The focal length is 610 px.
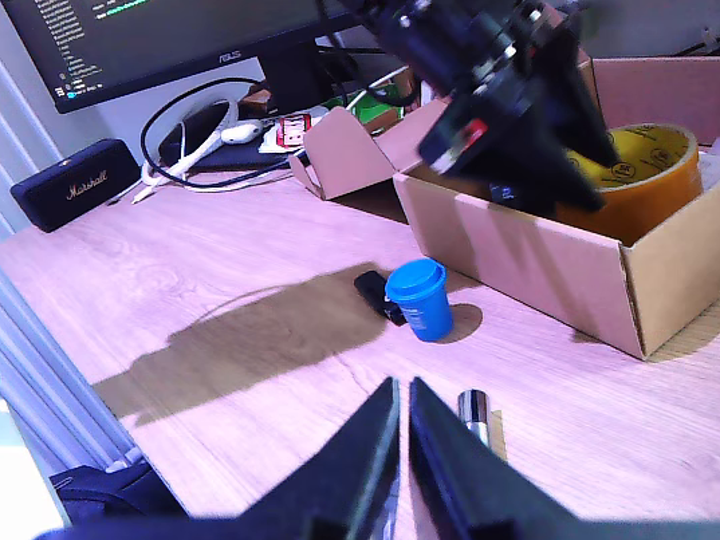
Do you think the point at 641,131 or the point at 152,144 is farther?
the point at 152,144

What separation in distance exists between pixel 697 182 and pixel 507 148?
134 mm

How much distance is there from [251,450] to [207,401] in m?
0.072

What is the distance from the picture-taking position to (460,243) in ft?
1.280

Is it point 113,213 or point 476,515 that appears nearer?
point 476,515

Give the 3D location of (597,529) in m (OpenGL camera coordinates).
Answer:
(0.022, -0.024, -0.055)

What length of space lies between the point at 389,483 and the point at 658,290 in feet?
0.715

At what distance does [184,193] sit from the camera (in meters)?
0.847

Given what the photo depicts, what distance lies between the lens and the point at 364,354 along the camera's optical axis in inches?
15.18

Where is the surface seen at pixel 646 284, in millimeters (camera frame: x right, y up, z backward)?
(129, -7, -270)

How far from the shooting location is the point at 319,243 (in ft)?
1.814

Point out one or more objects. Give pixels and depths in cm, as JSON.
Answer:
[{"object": "box wall", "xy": [680, 263], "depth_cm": 27.8}]

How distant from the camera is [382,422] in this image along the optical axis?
0.351ft

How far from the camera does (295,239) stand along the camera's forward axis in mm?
577

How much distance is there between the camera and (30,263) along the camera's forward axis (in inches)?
32.76

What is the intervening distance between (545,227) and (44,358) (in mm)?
1151

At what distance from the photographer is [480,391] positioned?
0.298 metres

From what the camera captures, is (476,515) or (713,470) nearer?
(476,515)
